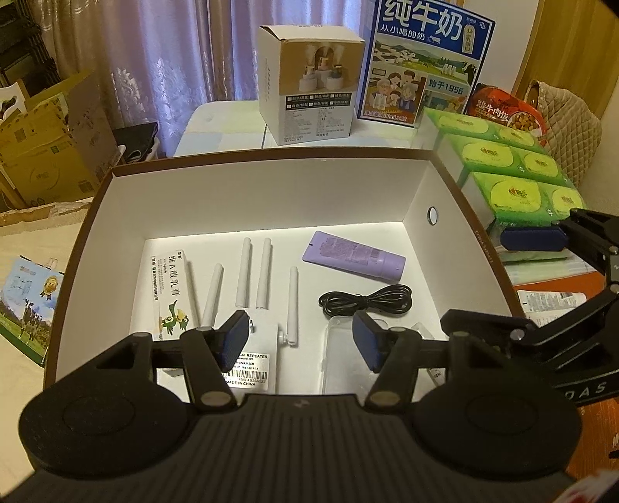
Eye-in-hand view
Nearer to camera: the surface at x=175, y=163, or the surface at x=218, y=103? the surface at x=175, y=163
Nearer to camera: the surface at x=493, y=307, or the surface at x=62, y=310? the surface at x=62, y=310
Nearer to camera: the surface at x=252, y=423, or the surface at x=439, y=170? the surface at x=252, y=423
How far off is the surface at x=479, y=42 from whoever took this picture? 35.1 cm
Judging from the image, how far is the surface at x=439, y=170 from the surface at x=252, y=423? 29.1 cm
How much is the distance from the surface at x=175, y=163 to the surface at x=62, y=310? 16.8 cm
